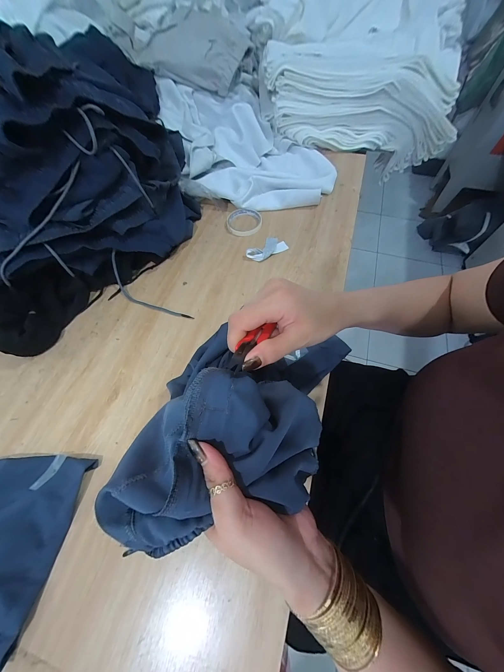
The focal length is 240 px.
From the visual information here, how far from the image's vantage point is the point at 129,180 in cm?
44.9

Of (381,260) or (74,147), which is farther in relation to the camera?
(381,260)

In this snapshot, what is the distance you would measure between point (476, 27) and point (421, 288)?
2389mm

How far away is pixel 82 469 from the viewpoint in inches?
14.16

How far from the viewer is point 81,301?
1.711 ft

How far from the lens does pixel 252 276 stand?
54.1cm

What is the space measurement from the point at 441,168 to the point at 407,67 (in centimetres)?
152.5

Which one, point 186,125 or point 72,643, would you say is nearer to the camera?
point 72,643

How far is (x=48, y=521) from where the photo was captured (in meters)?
0.34

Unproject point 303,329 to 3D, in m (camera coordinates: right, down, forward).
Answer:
(0.044, -0.006, 0.207)

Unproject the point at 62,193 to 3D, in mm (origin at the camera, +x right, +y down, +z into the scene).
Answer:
(-319, -239, 410)

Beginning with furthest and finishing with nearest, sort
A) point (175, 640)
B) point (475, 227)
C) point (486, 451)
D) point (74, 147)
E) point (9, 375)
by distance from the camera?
point (475, 227), point (9, 375), point (74, 147), point (175, 640), point (486, 451)

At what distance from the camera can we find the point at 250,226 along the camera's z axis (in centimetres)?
61.0

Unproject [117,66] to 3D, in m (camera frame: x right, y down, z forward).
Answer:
(-0.311, -0.624, 0.564)

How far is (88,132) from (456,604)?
661mm

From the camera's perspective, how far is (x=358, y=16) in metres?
0.76

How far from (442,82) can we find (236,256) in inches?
28.09

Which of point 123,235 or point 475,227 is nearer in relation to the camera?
point 123,235

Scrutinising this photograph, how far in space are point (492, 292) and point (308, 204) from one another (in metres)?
0.51

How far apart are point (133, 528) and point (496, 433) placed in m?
0.26

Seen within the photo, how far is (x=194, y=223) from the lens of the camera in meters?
0.63

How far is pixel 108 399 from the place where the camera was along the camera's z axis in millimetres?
428

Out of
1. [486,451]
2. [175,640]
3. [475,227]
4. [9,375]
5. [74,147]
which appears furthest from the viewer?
[475,227]
